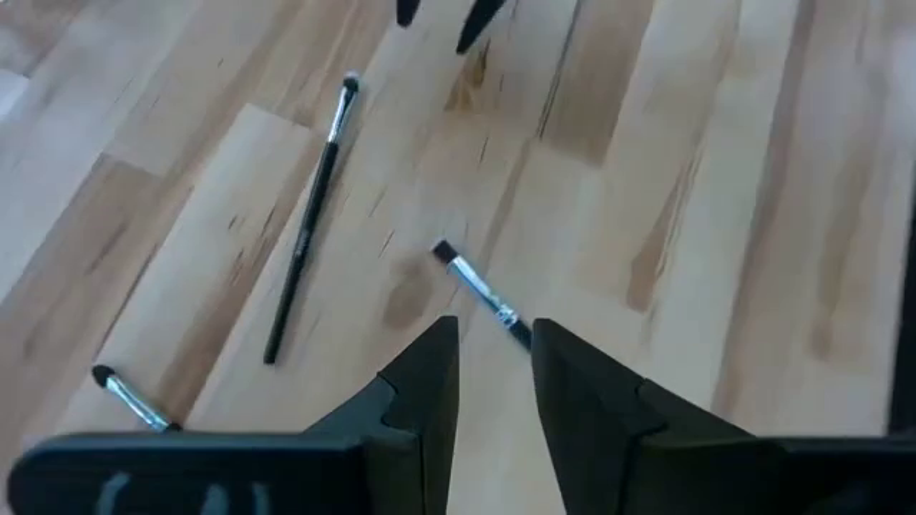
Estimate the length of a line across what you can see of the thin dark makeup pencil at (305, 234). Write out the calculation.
Real span ~ 14.3 cm
Edges: (266, 364), (354, 73)
Span in pixels = sqrt((354 - 266)**2 + (364 - 73)**2) = 304 px
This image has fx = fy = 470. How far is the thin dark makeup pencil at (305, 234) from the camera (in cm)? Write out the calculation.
Depth = focal length * real span / span in pixels = 470 * 14.3 / 304 = 22.1 cm
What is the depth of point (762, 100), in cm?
26.8
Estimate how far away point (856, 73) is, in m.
0.282
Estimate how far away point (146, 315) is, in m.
0.195
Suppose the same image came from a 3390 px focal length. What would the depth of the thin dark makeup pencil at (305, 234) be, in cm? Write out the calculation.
Depth = focal length * real span / span in pixels = 3390 * 14.3 / 304 = 159.5 cm
